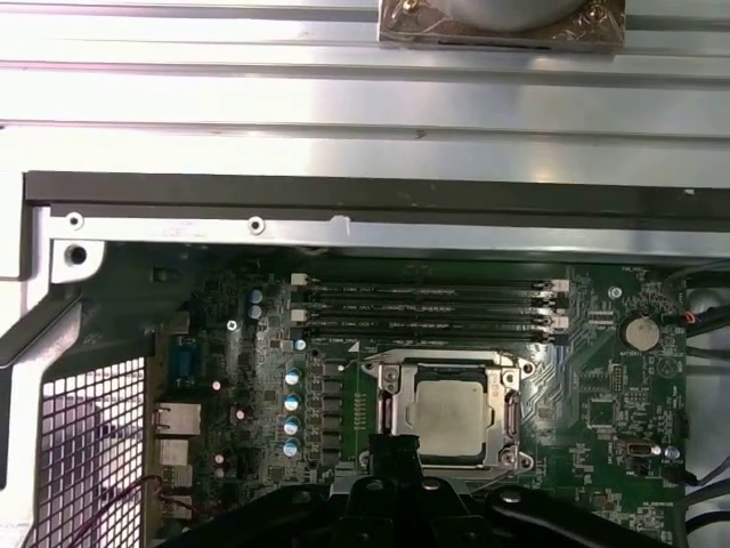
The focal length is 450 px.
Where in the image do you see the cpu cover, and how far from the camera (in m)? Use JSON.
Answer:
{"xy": [389, 411], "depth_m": 0.263}

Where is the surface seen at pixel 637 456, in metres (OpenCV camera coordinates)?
(0.158, 0.101, 0.257)

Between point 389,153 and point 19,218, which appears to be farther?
point 389,153

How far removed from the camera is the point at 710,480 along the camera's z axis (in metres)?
0.243

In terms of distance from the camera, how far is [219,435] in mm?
268

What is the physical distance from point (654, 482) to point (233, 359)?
26.1 cm

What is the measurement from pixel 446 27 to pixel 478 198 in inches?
8.68

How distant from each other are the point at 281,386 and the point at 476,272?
13.4 cm

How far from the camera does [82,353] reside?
7.02 inches

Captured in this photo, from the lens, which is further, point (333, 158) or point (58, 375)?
point (333, 158)

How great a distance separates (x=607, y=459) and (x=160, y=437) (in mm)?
257

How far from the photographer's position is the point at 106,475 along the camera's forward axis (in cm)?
20.0

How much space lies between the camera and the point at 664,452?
267mm

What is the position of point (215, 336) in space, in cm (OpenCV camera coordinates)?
(-8.8, 3.4, 27.0)

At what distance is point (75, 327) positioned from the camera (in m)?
0.137

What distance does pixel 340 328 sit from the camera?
0.882 feet

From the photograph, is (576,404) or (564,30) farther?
(564,30)

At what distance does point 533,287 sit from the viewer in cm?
26.7
